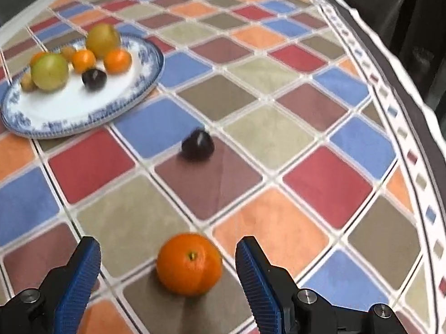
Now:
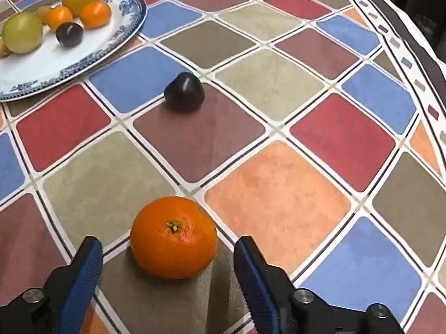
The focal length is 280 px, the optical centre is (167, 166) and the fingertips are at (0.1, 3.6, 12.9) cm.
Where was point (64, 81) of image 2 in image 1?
[93, 124]
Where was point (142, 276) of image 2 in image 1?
[162, 292]
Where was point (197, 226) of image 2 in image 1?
[208, 253]
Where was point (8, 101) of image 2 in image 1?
[40, 137]
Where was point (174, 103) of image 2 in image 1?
[188, 153]
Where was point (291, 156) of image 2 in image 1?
[282, 200]
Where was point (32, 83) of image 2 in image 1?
[62, 122]
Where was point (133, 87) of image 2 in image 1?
[153, 135]
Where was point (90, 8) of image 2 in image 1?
[113, 55]
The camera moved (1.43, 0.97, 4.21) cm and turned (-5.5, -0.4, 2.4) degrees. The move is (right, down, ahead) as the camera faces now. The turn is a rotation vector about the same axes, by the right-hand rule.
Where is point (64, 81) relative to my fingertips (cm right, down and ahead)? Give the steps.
In image 1: (93, 124)
Lens distortion: too large to triangulate
Depth by eye ~ 21.3 cm
Right of the camera ~ -8.6 cm
Down from the camera ~ -7.1 cm
From the fingertips = (right, down, depth) - fingertips = (-8.6, -7.1, 21.3) - (0.1, 3.6, 12.9) = (-8.7, -10.7, 8.4) cm
Between the fingers? no
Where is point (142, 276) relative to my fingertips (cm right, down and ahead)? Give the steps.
In image 1: (162, 292)
Lens distortion: noticeable, but triangulation still works here
With the camera's turn undone = (162, 292) rotated by (5.5, 0.4, -2.4) degrees = (169, 261)
Shift in x = 169 - 142 = 27 px
Pixels from centre = 169 - 167 = 2 px
Depth = (focal length * move right - pixels from centre * move ahead) / shift = (280 * 1.43 - 2 * 4.21) / 27 = (400.4 - 8.42) / 27 = 391.98 / 27 = 14.5 cm
Right of the camera ~ -1.4 cm
Down from the camera ~ 6.1 cm
From the fingertips = (right, down, depth) - fingertips = (-1.4, 6.1, 14.5) - (0.1, 3.6, 12.9) = (-1.5, 2.5, 1.6) cm
Between the fingers? no
